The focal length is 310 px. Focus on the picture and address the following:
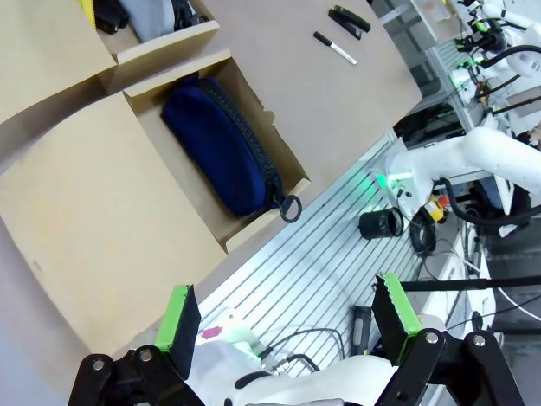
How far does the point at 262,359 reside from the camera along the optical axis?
600 millimetres

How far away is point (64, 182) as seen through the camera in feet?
0.951

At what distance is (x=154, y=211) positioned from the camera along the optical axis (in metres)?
0.342

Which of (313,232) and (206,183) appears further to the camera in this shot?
(313,232)

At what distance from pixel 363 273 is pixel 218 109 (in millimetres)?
641

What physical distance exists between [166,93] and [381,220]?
621 mm

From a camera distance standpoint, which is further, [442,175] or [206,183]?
[442,175]

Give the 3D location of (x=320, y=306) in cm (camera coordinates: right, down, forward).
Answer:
(12.5, 25.5, 74.5)

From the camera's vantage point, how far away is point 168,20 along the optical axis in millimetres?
412

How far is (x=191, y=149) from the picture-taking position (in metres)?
0.459

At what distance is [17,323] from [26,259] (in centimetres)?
12.7

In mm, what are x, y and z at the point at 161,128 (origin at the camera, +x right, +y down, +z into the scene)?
(-165, -113, 449)

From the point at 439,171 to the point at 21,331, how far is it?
101.5 centimetres

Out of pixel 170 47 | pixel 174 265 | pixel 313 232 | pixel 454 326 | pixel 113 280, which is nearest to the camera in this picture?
pixel 113 280

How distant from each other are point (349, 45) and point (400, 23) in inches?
132.96

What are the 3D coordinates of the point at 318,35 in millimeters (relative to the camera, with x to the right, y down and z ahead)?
(114, -405, 678)

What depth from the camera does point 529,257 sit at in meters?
2.775

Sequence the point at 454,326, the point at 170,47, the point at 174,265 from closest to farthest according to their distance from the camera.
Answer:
1. the point at 174,265
2. the point at 170,47
3. the point at 454,326

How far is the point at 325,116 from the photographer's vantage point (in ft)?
2.132

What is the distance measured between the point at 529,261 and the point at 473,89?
2.507m

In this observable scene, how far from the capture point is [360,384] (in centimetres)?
31.8

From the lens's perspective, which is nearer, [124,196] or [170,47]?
[124,196]

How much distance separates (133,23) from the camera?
0.432 metres
